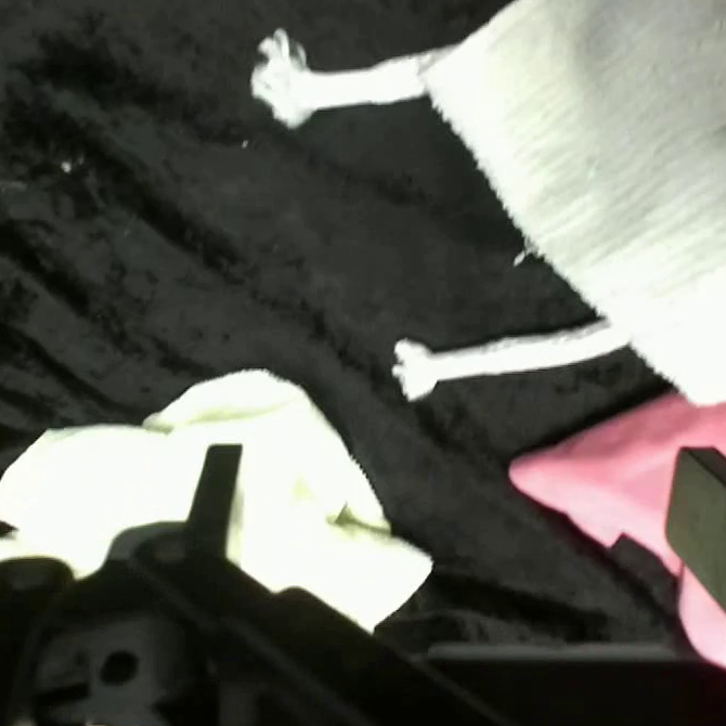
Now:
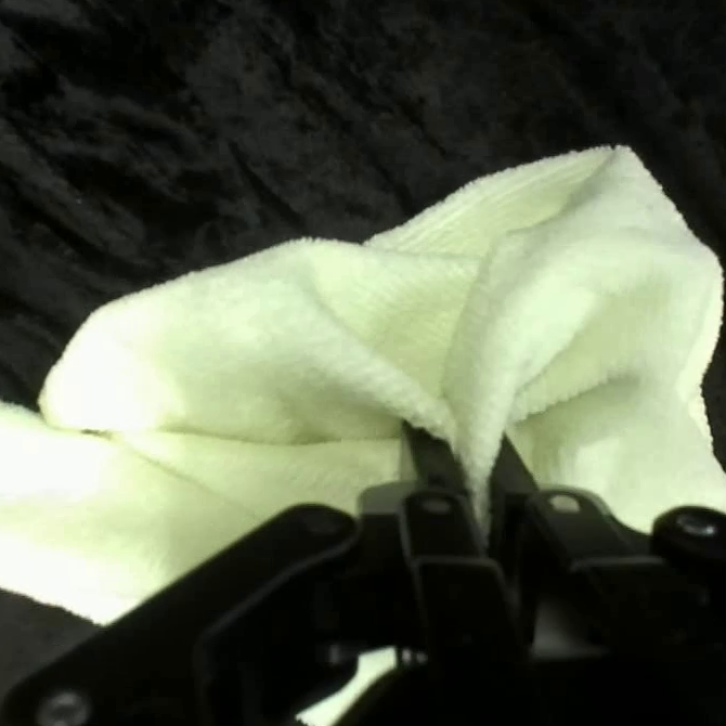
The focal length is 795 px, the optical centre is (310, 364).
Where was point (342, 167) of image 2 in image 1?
[129, 373]
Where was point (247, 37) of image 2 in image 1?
[54, 308]
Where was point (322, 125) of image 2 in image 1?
[110, 351]
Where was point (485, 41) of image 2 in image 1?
[193, 298]
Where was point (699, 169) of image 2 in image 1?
[335, 361]
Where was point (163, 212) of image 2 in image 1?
[33, 408]
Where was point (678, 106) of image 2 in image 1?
[316, 325]
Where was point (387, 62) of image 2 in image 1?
[138, 314]
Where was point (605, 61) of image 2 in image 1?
[266, 303]
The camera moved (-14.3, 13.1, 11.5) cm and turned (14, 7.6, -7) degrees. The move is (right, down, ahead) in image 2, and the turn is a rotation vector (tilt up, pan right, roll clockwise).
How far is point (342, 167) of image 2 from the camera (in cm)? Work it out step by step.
Same point in image 1: (129, 373)
Lens distortion: small
Corrected for the turn = (129, 373) rotated by (-14, -7.6, 7) degrees = (-6, 545)
Disparity in y = 545 − 167 = 378 px
Pixels from centre = 545 − 364 = 181 px
Depth = (focal length × move down − pixels from centre × move ahead) / disparity = (795 × 13.1 − 181 × 11.5) / 378 = (10414.5 − 2081.5) / 378 = 8333 / 378 = 22.0 cm
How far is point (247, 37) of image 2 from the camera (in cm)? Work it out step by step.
Same point in image 1: (54, 308)
Lens distortion: small
Corrected for the turn = (54, 308) rotated by (-14, -7.6, 7) degrees = (-74, 466)
Disparity in y = 466 − 37 = 429 px
Pixels from centre = 466 − 364 = 102 px
Depth = (focal length × move down − pixels from centre × move ahead) / disparity = (795 × 13.1 − 102 × 11.5) / 429 = (10414.5 − 1173) / 429 = 9241.5 / 429 = 21.5 cm
